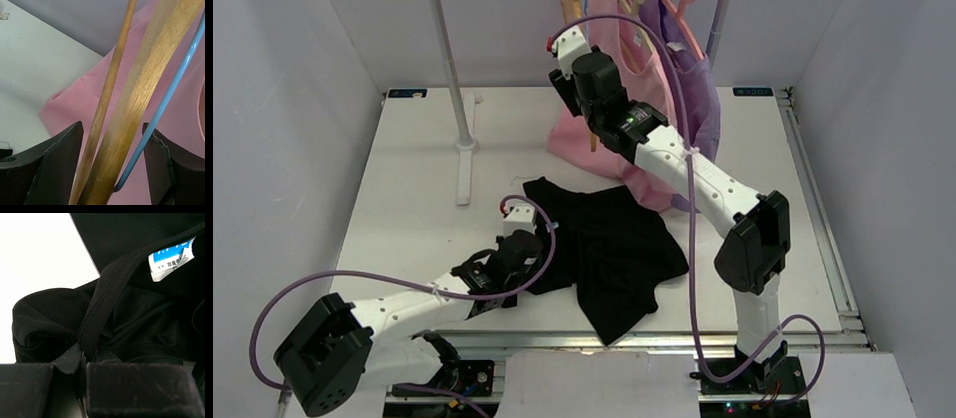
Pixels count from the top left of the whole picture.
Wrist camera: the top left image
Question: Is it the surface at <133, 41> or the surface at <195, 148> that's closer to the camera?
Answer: The surface at <195, 148>.

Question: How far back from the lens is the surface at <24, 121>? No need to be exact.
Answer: It's 41 cm away.

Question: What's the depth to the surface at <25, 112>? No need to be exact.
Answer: Somewhere near 42 cm.

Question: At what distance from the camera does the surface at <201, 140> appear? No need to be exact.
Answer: Around 17 cm.

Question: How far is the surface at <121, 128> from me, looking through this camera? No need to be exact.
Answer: 10 cm.

